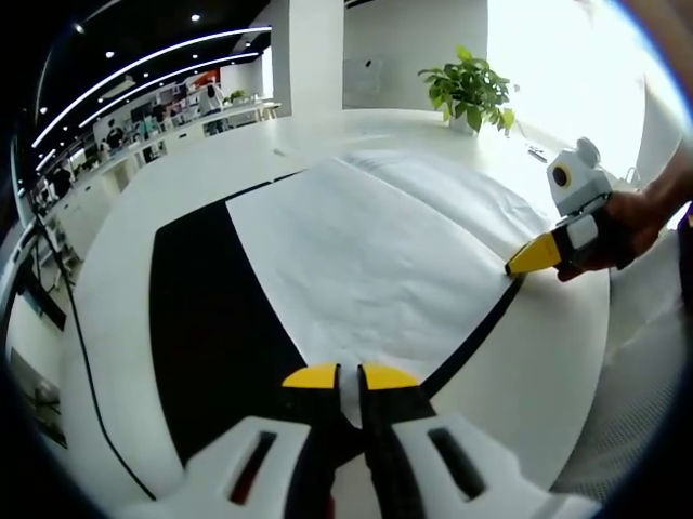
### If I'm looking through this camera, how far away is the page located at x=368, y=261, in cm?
18 cm

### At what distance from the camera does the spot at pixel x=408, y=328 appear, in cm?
14 cm

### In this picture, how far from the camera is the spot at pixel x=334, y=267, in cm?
18 cm

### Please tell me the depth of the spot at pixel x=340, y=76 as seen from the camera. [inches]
88 in

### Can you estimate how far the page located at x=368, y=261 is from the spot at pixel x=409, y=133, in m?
0.55 m

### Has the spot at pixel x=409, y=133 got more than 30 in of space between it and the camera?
no

